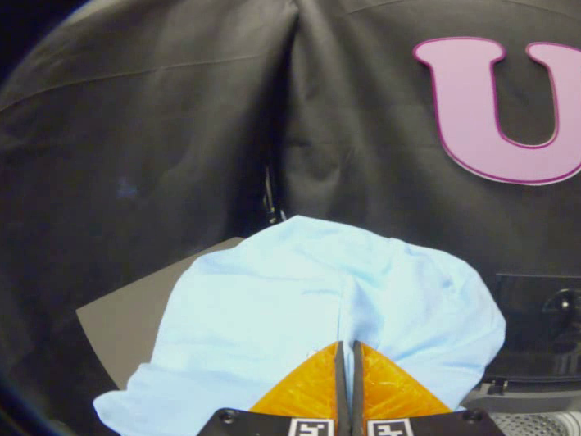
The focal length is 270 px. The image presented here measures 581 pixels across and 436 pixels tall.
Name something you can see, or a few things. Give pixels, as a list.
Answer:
- washing machine (556, 418)
- pale blue garment (286, 311)

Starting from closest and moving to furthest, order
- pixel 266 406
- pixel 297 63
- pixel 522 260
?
pixel 266 406, pixel 522 260, pixel 297 63

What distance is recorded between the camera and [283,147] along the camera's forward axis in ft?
1.62

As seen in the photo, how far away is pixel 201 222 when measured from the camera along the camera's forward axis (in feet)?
1.47

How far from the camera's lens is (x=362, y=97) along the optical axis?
1.377 ft

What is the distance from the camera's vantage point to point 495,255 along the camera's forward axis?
363 mm

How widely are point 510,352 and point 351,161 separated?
44.8cm

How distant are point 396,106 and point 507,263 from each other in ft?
1.24

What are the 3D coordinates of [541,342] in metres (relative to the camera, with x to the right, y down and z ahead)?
(0.312, 0.185, 0.193)

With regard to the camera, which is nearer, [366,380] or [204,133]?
[366,380]

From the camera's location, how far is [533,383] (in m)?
0.19

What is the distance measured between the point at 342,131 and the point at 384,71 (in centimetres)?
15.1

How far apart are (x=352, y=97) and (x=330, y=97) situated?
1.56 inches

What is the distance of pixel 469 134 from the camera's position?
33.6cm

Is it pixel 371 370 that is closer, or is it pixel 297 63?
pixel 371 370

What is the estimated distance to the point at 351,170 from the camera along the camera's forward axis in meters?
0.48

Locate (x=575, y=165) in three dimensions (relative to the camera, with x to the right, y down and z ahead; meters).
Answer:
(0.420, -0.114, 0.227)

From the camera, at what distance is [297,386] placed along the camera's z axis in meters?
0.09
